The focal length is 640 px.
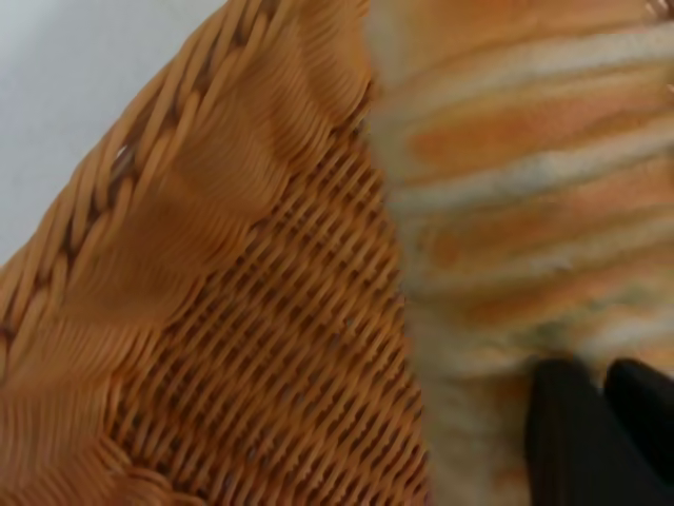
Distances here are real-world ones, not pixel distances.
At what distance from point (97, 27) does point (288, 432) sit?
0.160m

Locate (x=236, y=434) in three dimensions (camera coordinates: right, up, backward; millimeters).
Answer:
(-38, -61, -226)

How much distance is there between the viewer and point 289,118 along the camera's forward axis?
210mm

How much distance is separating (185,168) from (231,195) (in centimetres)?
3.1

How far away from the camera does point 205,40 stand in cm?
16.7

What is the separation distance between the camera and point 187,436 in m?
0.221

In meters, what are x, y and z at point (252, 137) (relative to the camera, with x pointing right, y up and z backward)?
(-0.028, 0.038, -0.199)

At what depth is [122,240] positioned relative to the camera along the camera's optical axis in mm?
170

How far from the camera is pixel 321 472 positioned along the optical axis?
233 millimetres

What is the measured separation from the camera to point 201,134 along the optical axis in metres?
0.174

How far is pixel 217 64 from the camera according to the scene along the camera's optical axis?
16.7 centimetres

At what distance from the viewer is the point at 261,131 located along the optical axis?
20.2 cm

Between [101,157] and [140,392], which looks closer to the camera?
[101,157]

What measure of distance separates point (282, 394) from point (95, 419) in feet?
0.203

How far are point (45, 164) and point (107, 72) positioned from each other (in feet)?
0.130

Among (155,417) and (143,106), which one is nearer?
(143,106)

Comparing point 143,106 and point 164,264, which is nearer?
point 143,106

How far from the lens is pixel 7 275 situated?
152 mm

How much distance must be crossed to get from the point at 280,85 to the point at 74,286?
0.083m

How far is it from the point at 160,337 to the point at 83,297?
52 millimetres

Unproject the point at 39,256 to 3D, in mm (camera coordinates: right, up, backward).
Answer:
(-72, 1, -154)
